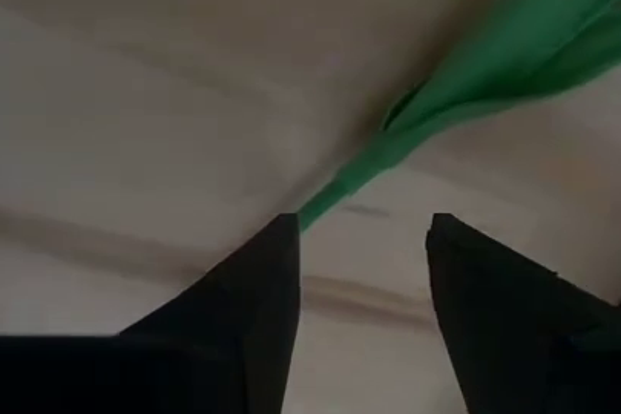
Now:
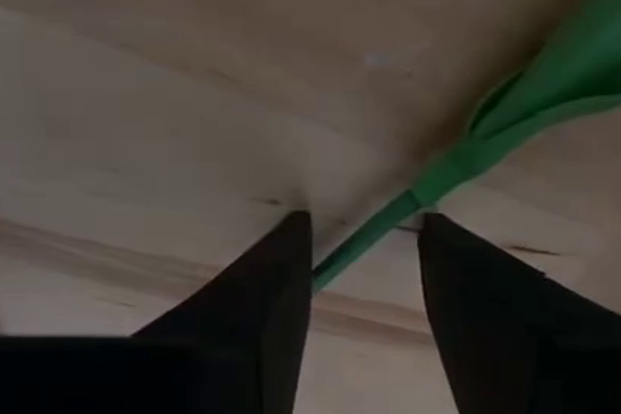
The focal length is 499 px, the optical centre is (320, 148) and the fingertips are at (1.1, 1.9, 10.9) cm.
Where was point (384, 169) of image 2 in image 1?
[326, 154]
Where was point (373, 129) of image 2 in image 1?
[320, 118]
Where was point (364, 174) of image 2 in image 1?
[312, 157]
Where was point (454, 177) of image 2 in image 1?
[372, 168]
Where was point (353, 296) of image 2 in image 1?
[332, 278]
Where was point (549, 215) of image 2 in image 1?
[478, 192]
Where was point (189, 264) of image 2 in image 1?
[172, 249]
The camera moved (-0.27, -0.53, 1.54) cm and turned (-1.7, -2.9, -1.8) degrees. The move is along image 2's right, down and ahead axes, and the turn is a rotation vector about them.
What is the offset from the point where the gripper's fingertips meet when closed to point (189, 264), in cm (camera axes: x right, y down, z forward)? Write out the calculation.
Match in image 1: (172, 249)
Lens distortion: small
Corrected for the turn = (172, 249) rotated by (1.7, 2.9, 1.8) degrees = (197, 228)
Parallax in y = 228 - 264 = -36 px
Pixels from centre = 228 - 148 = 80 px
Depth = (focal length * move down - pixels from centre * move ahead) / parallax = (499 * (-0.53) - 80 * 1.54) / (-36) = (-264.47 - 123.2) / (-36) = -387.67 / (-36) = 10.8 cm
Right of the camera = (x - centre x) * depth / focal length = (189 - 320) * 10.8 / 499 = -2.8 cm
Down from the camera = (y - centre y) * depth / focal length = (264 - 148) * 10.8 / 499 = 2.5 cm
Offset = (right, down, depth) - fingertips = (-2.8, 2.5, 10.8) - (1.1, 1.9, 10.9) = (-3.9, 0.6, -0.1) cm
Between the fingers? maybe
